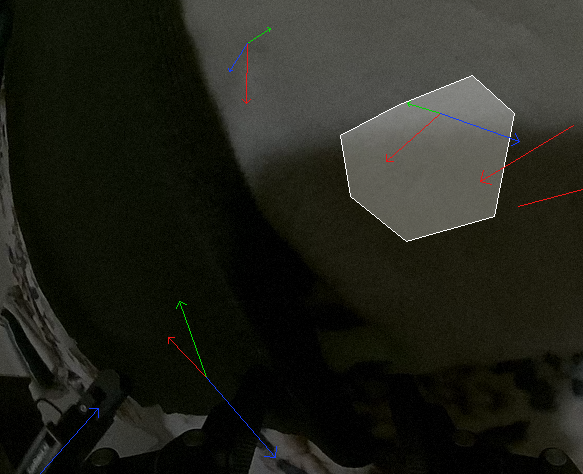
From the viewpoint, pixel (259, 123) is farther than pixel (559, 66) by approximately 0.042 meters.
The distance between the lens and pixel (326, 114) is 0.073 meters.
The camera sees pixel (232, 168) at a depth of 0.092 meters.
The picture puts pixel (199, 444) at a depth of 0.067 meters.
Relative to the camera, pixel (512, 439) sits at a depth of 0.074 meters.
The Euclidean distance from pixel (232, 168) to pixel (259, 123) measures 0.017 meters.
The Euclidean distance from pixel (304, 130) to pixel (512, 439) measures 0.118 meters.
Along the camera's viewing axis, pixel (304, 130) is 0.076 meters out.
